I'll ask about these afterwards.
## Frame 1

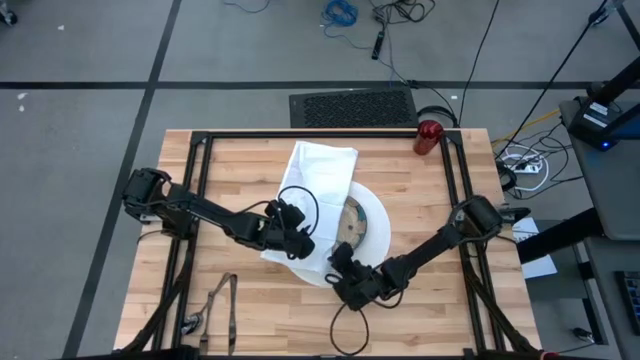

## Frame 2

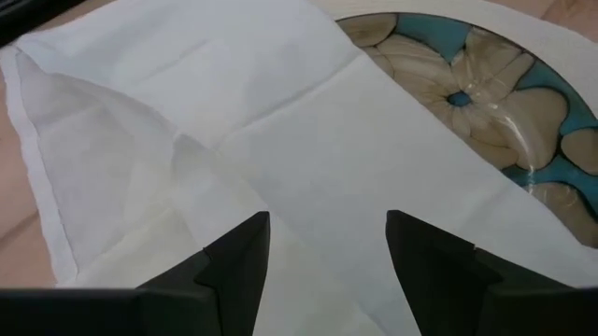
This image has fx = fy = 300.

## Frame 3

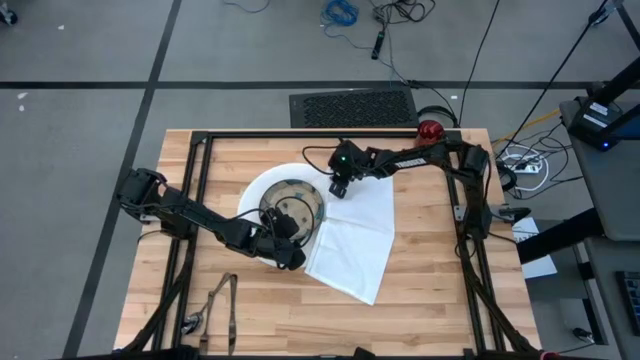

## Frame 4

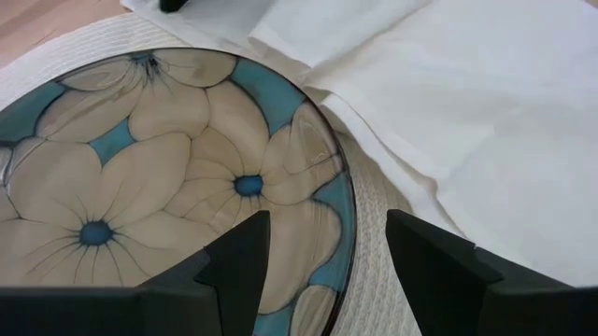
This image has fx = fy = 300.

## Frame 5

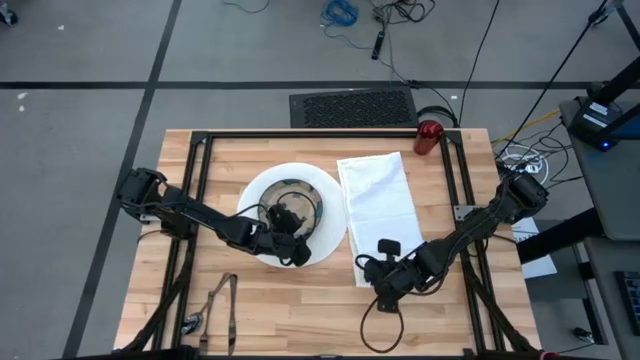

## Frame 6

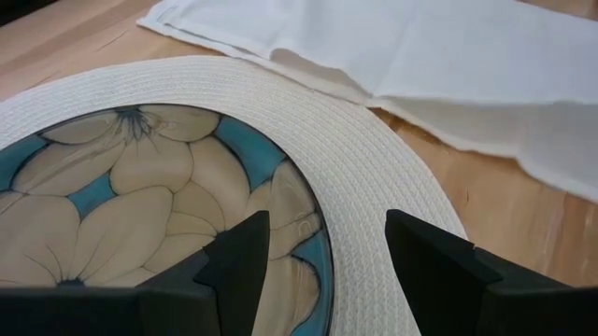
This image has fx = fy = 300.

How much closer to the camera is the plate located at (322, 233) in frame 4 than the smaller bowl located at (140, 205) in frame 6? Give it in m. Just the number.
0.034
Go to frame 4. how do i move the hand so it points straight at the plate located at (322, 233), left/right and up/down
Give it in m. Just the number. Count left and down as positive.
(0.000, 0.020)
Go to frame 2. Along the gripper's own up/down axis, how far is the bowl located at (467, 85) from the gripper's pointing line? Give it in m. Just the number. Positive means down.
-0.040
